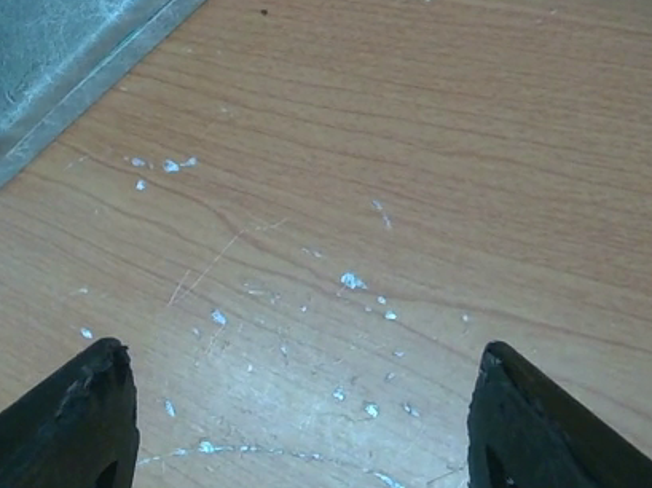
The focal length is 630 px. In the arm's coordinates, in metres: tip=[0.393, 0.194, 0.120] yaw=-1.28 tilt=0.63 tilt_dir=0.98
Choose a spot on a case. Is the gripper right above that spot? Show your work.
Case: at (47, 11)
Going straight down, the gripper lands at: (454, 251)
Gap right in the image ≈ -0.130 m
Gap up in the image ≈ 0.081 m
Image right, in the arm's axes = (cos(yaw), sin(yaw)) = (cos(-1.28), sin(-1.28)) = (0.287, -0.958)
Image up, in the arm's axes = (-sin(yaw), cos(yaw)) = (0.958, 0.287)
Move = gap right × image right + gap up × image up = -0.130 × (0.287, -0.958) + 0.081 × (0.958, 0.287) = (0.040, 0.148) m
Goal = tip + move = (0.393, 0.194) + (0.040, 0.148) = (0.433, 0.342) m
Distance to move = √(0.040² + 0.148²) = 0.153 m
Lined up (within 0.02 m)? 0.153 ≥ 0.02, so no
